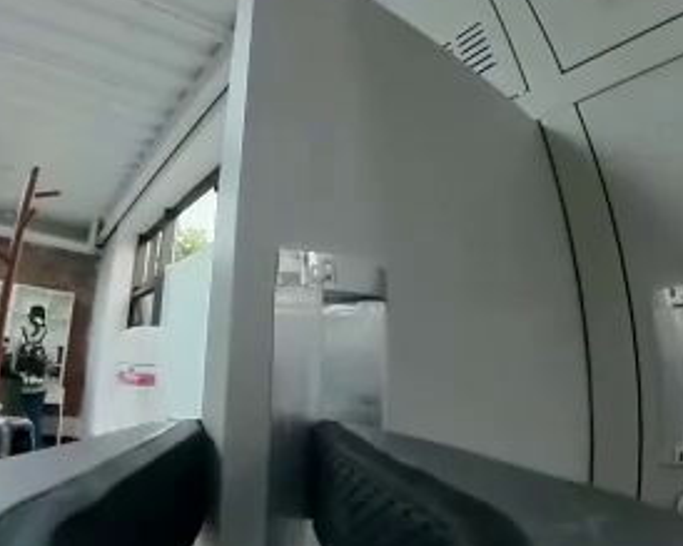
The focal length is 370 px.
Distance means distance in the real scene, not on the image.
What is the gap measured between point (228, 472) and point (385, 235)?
0.09 metres

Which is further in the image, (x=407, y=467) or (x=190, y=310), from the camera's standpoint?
(x=190, y=310)

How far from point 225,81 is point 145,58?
55.7 centimetres

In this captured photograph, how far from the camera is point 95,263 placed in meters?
4.19

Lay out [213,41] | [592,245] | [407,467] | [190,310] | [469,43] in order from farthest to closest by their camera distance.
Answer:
[190,310], [213,41], [469,43], [592,245], [407,467]

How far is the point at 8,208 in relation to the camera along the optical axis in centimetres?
350.5

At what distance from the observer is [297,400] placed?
111 millimetres

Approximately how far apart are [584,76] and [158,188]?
3275mm

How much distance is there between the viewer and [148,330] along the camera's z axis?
1.60m

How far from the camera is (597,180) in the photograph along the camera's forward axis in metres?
0.25

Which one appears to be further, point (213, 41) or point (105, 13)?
point (213, 41)

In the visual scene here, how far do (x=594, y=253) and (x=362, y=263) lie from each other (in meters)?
0.21

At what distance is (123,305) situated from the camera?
3766 mm

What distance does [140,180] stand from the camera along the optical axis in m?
3.00

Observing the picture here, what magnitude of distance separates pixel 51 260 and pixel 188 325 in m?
2.77

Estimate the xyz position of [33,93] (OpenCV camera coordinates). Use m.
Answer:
(-2.112, -1.259, 1.887)

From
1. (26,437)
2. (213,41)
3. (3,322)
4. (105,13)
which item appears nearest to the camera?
(26,437)

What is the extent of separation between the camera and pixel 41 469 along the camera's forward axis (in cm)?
5.9

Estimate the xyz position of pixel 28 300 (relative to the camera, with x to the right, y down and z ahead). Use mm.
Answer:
(-3696, 412, 3535)

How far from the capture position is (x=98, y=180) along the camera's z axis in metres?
3.23

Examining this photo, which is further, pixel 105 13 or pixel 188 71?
pixel 188 71

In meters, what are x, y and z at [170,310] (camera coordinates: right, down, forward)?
(-1.442, 0.342, 2.988)

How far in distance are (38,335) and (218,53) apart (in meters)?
3.88
